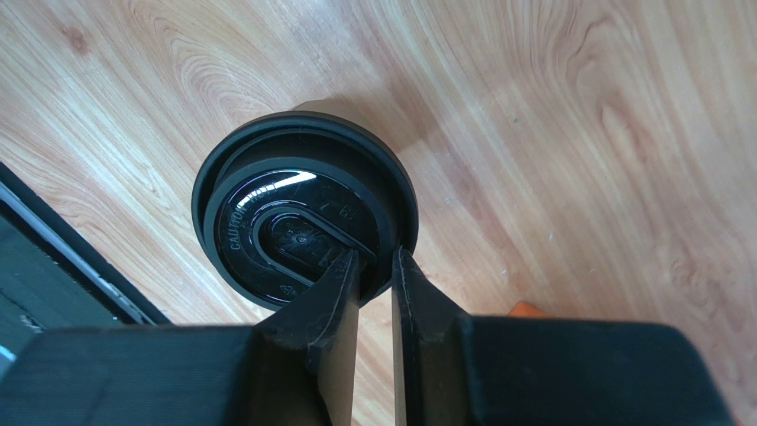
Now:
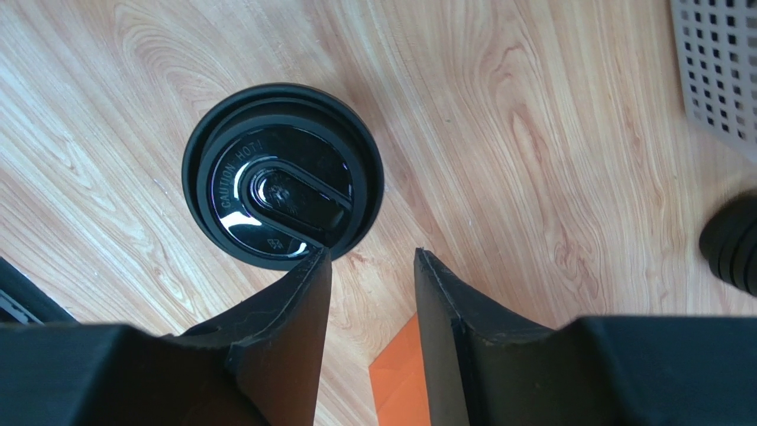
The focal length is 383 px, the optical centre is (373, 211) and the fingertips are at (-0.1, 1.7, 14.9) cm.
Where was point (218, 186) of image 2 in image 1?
[227, 229]
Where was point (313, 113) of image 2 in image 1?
[329, 151]
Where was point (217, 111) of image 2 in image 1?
[229, 145]
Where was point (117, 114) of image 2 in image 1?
[183, 140]
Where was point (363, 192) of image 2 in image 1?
[390, 237]
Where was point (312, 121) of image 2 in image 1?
[327, 163]
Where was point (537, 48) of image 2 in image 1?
[633, 18]
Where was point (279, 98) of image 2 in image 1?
[293, 130]
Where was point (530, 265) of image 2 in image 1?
[636, 287]
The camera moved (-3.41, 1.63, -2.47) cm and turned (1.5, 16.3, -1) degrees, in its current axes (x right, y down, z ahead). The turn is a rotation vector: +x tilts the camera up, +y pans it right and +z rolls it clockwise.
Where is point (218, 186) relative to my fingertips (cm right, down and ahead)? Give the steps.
Same point in image 1: (227, 229)
Lens distortion: small
With the camera's turn undone = (227, 229) rotated by (-1.5, -16.3, 1) degrees = (82, 239)
Parallax in x = 82 − 218 = -136 px
Pixels from centre = 82 − 373 = -291 px
Depth = (focal length × move right − pixels from centre × move ahead) ÷ parallax = (383 × (-3.41) − (-291) × (-2.47)) ÷ (-136) = (-1306.03 − 718.77) ÷ (-136) = -2024.8 ÷ (-136) = 14.9 cm
Right of the camera = (x − centre x) × depth ÷ focal length = (218 − 373) × 14.9 ÷ 383 = -6.0 cm
Down from the camera = (y − centre y) × depth ÷ focal length = (186 − 211) × 14.9 ÷ 383 = -1.0 cm
From the fingertips = (right, down, depth) − fingertips = (-6.0, -1.0, 14.9) − (-0.1, 1.7, 14.9) = (-5.9, -2.7, 0.0) cm
Is that point where the fingertips would close? no
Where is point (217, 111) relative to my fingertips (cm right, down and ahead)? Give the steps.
Same point in image 1: (229, 145)
Lens distortion: small
With the camera's turn undone = (229, 145) rotated by (-1.5, -16.3, 1) degrees = (88, 141)
Parallax in x = 88 − 217 = -129 px
Pixels from centre = 88 − 373 = -285 px
Depth = (focal length × move right − pixels from centre × move ahead) ÷ parallax = (383 × (-3.41) − (-285) × (-2.47)) ÷ (-129) = (-1306.03 − 703.95) ÷ (-129) = -2009.98 ÷ (-129) = 15.6 cm
Right of the camera = (x − centre x) × depth ÷ focal length = (217 − 373) × 15.6 ÷ 383 = -6.4 cm
Down from the camera = (y − centre y) × depth ÷ focal length = (111 − 211) × 15.6 ÷ 383 = -4.1 cm
From the fingertips = (right, down, depth) − fingertips = (-6.4, -4.1, 15.6) − (-0.1, 1.7, 14.9) = (-6.3, -5.8, 0.7) cm
Is that point where the fingertips would close? no
